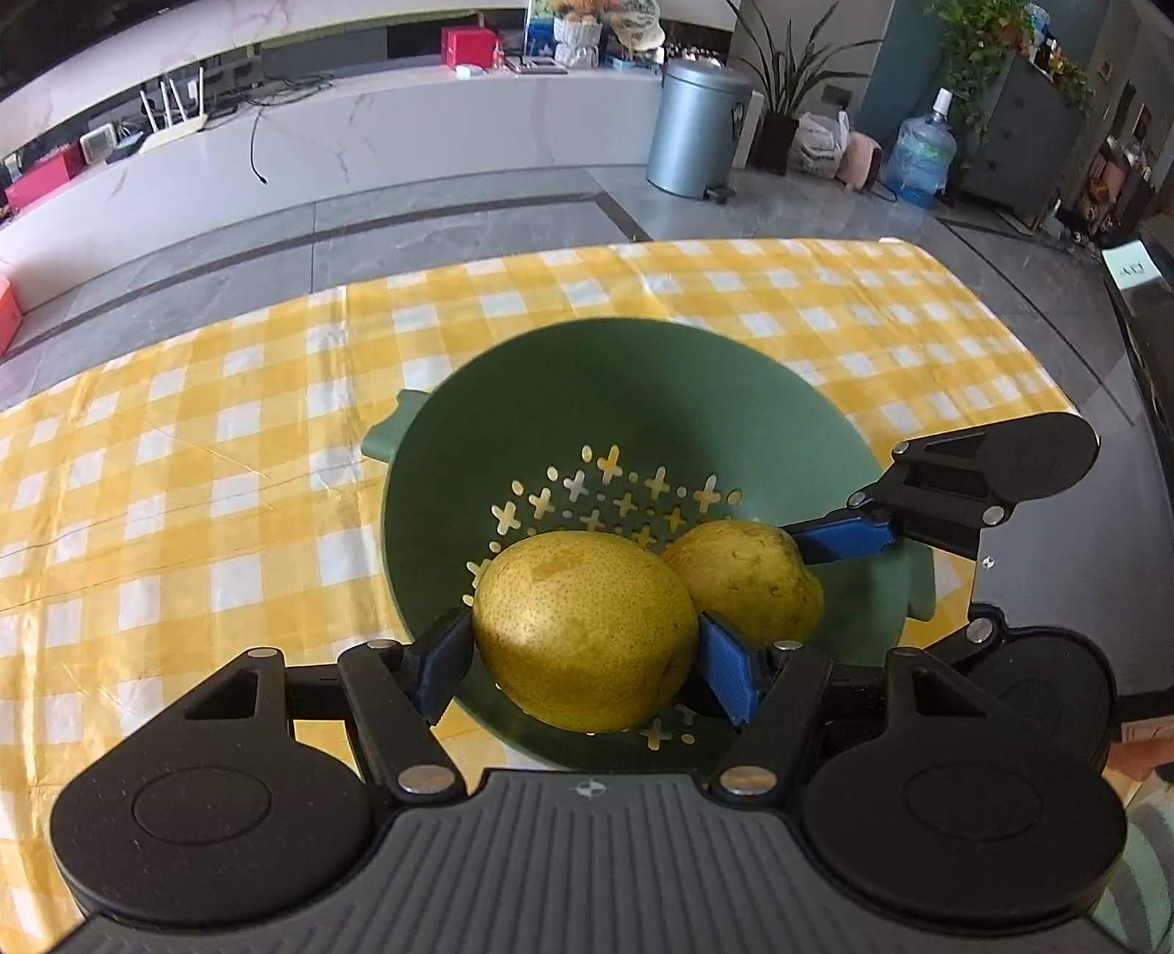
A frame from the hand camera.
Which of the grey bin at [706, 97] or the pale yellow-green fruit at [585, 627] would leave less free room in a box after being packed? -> the grey bin
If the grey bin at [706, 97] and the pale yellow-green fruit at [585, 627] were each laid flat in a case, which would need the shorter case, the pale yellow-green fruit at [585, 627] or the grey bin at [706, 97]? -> the pale yellow-green fruit
